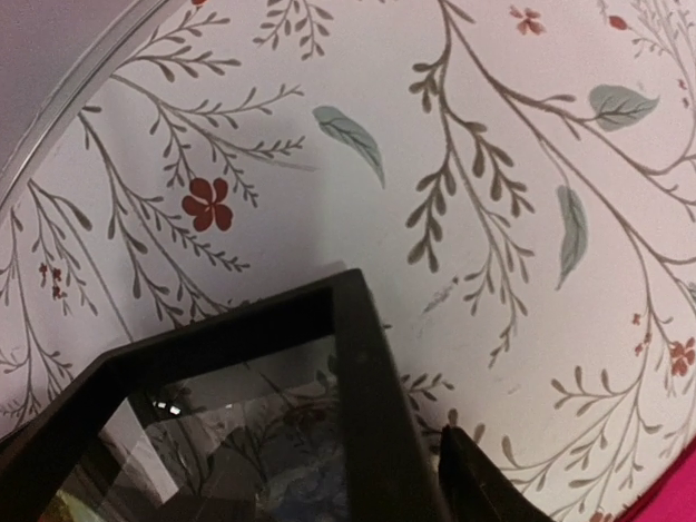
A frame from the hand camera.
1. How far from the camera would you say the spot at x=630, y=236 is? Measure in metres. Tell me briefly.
The range from the camera to the spot at x=630, y=236 is 0.092 metres.
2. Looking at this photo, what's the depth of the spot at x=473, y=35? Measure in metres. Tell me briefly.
The camera is separated from the spot at x=473, y=35 by 0.086 metres.
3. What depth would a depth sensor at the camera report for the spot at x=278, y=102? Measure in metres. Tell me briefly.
Looking through the camera, the spot at x=278, y=102 is about 0.087 metres away.
